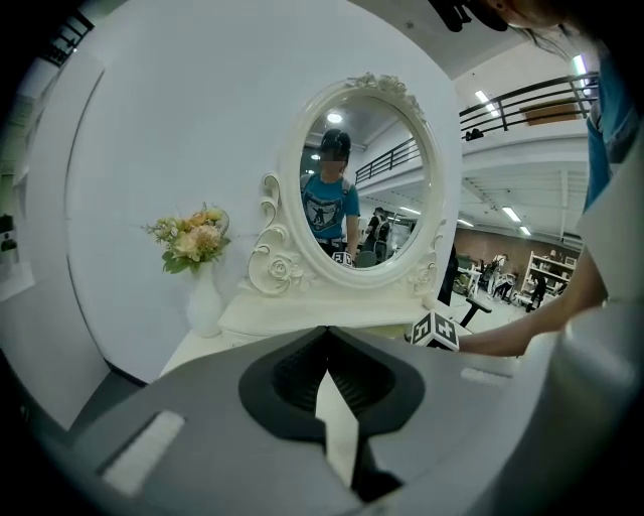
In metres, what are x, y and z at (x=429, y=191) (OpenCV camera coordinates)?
(0.383, -0.229, 0.467)

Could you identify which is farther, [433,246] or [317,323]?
[433,246]

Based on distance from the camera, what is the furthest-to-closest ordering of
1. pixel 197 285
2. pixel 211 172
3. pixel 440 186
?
pixel 440 186 > pixel 211 172 > pixel 197 285

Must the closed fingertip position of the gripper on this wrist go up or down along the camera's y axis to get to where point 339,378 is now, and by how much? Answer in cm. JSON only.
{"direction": "down", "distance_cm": 3.2}

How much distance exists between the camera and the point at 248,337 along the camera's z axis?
272 mm

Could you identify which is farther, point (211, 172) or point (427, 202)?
point (427, 202)

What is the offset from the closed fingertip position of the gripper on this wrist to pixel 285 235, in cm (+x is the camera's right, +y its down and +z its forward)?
(-10.4, -10.2, 26.1)

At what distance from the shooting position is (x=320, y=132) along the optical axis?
0.351 meters

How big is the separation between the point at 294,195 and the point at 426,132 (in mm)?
501

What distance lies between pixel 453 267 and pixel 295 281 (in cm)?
138.0

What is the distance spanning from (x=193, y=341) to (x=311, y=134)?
2.023 ft

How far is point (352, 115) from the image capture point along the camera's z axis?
0.362 metres

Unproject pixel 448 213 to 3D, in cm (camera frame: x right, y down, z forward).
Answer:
(48.9, -16.4, 48.9)

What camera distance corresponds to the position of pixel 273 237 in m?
0.369

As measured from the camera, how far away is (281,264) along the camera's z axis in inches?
14.73

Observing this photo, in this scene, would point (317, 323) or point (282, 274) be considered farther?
point (282, 274)

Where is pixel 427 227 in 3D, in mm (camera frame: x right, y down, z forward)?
(367, -98, 477)

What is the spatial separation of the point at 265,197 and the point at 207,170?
0.189 meters

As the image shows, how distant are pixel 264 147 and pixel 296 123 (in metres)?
0.104

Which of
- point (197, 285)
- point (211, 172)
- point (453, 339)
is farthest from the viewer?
point (211, 172)

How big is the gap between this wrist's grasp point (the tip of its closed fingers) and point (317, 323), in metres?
0.251

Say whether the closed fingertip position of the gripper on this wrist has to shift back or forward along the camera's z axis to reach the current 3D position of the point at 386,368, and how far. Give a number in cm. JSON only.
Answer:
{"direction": "back", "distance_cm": 5.5}

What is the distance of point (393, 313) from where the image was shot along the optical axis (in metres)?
0.411

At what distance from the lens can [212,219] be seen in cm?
30.4

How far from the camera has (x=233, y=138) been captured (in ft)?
1.023

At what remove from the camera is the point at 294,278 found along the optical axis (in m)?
0.409

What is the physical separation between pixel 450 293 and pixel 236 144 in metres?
1.664
